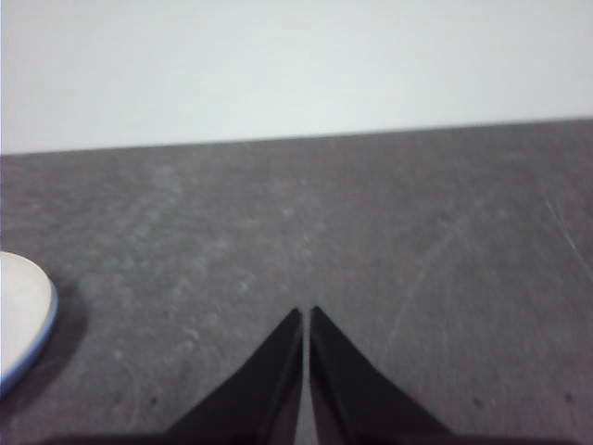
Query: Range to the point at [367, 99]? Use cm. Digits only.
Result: 68.0
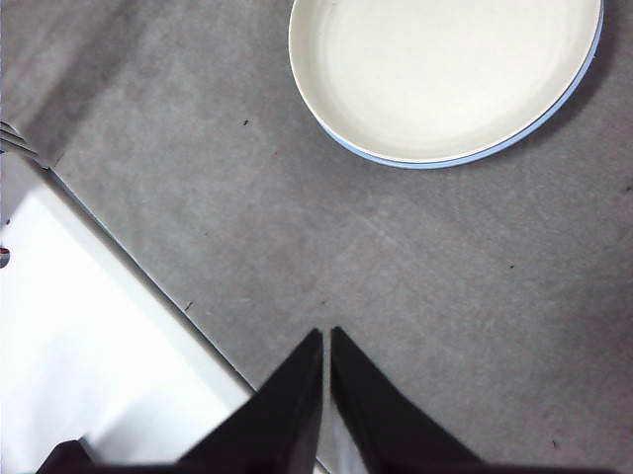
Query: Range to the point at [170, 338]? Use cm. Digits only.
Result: 35.5
